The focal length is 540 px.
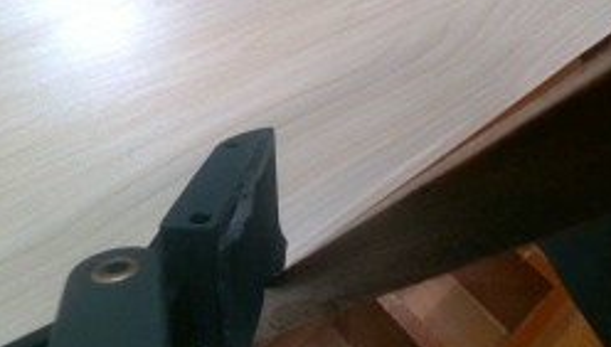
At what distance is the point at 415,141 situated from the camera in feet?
1.06

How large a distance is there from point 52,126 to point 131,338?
0.26 m

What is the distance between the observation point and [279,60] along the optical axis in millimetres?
349

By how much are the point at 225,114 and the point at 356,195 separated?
9.0 centimetres

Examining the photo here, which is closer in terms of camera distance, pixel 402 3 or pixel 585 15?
pixel 402 3

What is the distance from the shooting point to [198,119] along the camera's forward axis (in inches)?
12.13

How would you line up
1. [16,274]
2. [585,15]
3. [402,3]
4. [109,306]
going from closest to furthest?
1. [109,306]
2. [16,274]
3. [402,3]
4. [585,15]

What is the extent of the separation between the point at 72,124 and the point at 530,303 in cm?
24.7

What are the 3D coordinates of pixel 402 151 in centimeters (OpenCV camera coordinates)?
(5.9, -1.3, 31.6)

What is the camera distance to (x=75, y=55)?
32.4 cm

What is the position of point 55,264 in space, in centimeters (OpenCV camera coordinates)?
(-10.8, 3.9, 24.6)

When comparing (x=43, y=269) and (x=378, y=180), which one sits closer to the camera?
(x=43, y=269)

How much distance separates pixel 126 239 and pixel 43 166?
60mm

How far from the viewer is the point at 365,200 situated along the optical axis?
0.954 ft

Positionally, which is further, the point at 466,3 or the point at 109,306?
the point at 466,3

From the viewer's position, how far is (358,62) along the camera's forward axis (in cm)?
36.0

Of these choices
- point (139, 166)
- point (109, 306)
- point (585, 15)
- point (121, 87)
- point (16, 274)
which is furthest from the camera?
point (585, 15)

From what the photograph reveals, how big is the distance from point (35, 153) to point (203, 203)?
0.764ft

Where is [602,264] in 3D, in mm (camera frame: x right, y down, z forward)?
(44, 14, 76)

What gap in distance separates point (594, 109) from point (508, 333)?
0.24 m

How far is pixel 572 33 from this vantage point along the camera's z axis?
1.408ft

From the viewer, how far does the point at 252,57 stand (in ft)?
1.14

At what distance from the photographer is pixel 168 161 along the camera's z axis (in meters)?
0.29
